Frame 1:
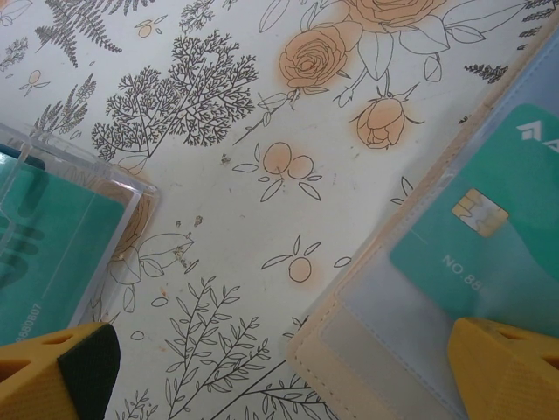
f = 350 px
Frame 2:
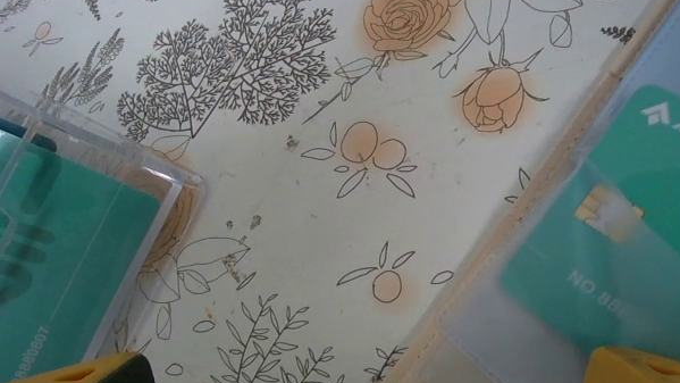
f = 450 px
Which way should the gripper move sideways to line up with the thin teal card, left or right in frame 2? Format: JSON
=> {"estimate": "right"}
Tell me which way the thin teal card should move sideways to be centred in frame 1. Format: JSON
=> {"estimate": "left"}
